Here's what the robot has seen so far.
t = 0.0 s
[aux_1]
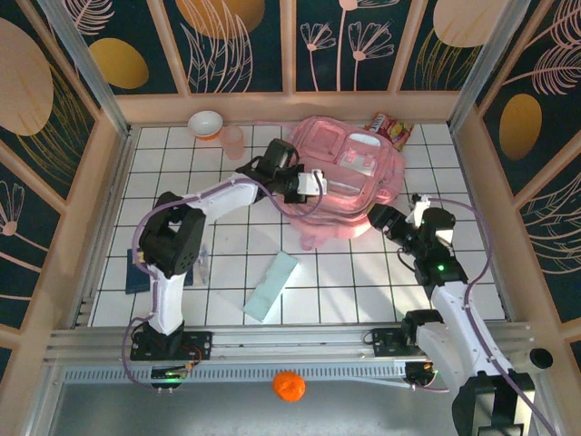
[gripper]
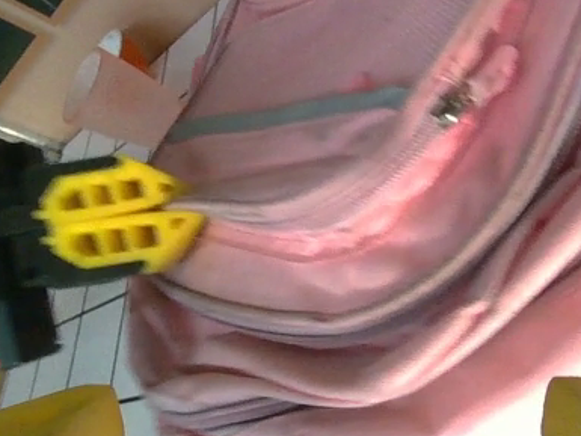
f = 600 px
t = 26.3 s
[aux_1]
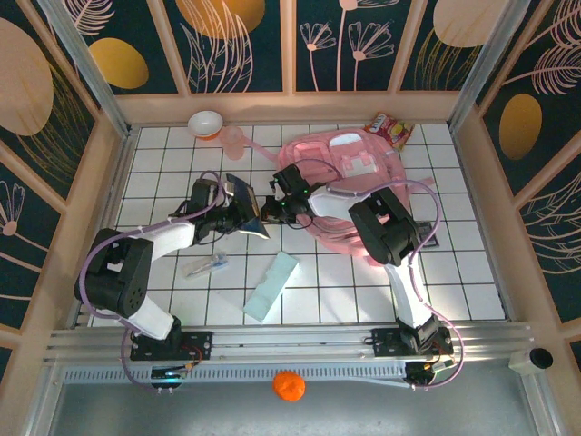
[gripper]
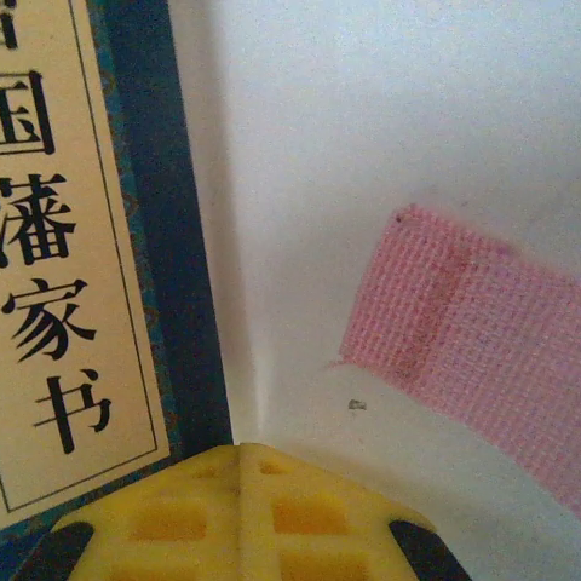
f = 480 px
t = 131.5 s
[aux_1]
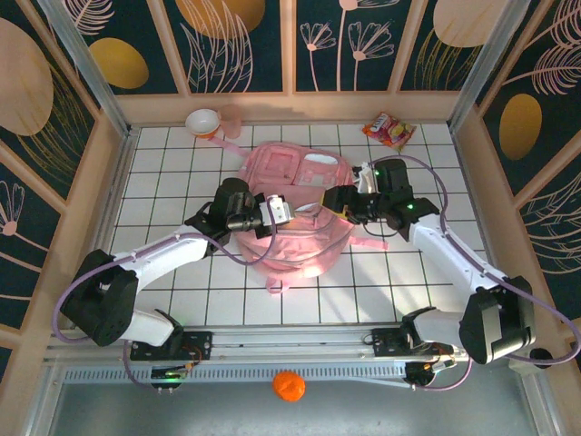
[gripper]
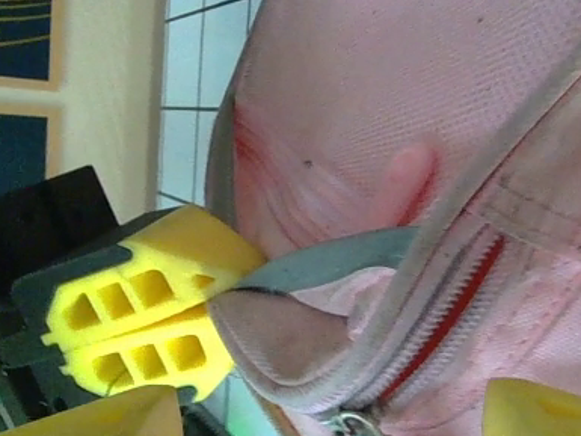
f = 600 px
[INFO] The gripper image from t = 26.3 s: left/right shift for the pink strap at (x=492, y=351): Right 0.03m
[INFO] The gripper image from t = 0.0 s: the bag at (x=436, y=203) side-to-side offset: Right 0.04m
